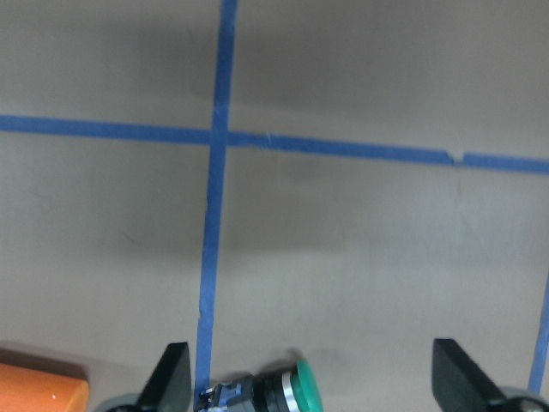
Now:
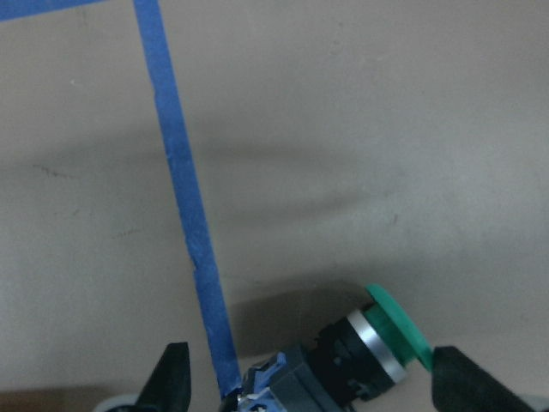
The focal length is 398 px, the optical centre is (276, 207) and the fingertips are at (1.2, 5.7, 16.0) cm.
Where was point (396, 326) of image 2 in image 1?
[303, 391]
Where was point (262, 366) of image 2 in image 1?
[226, 385]
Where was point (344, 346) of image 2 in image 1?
[274, 398]
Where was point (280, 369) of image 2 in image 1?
[236, 396]
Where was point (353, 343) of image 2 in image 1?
[279, 397]
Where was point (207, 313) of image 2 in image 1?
[199, 344]
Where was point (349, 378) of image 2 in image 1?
out of view
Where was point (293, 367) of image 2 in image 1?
[243, 400]
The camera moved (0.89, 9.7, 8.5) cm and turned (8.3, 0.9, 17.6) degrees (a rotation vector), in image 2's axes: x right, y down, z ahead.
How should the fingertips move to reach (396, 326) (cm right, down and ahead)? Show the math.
Same point in image 1: (303, 391)
Lens distortion: small
Without the rotation = (303, 391) rotated by (-8.3, -0.9, -17.6) degrees = (367, 447)
Shift in y = 447 - 326 = 121 px
Pixels from centre = 447 - 207 = 240 px
Depth = (focal length * move down - pixels from centre * move ahead) / shift = (398 * 9.7 - 240 * 8.5) / 121 = (3860.6 - 2040) / 121 = 1820.6 / 121 = 15.0 cm
Right of the camera = (x - centre x) * depth / focal length = (396 - 276) * 15.0 / 398 = 4.5 cm
Down from the camera = (y - centre y) * depth / focal length = (326 - 207) * 15.0 / 398 = 4.5 cm
Offset = (right, down, depth) - fingertips = (4.5, 4.5, 15.0) - (1.2, 5.7, 16.0) = (3.3, -1.2, -1.0) cm
If I closed now, would that point be between the fingertips? maybe
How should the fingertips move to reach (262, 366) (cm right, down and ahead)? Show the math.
Same point in image 1: (226, 385)
Lens distortion: small
Without the rotation = (226, 385) rotated by (-8.3, -0.9, -17.6) degrees = (286, 468)
Shift in y = 468 - 366 = 102 px
Pixels from centre = 468 - 207 = 261 px
Depth = (focal length * move down - pixels from centre * move ahead) / shift = (398 * 9.7 - 261 * 8.5) / 102 = (3860.6 - 2218.5) / 102 = 1642.1 / 102 = 16.1 cm
Right of the camera = (x - centre x) * depth / focal length = (262 - 276) * 16.1 / 398 = -0.6 cm
Down from the camera = (y - centre y) * depth / focal length = (366 - 207) * 16.1 / 398 = 6.4 cm
Offset = (right, down, depth) - fingertips = (-0.6, 6.4, 16.1) - (1.2, 5.7, 16.0) = (-1.8, 0.7, 0.1) cm
If I closed now, would that point be between the fingertips? yes
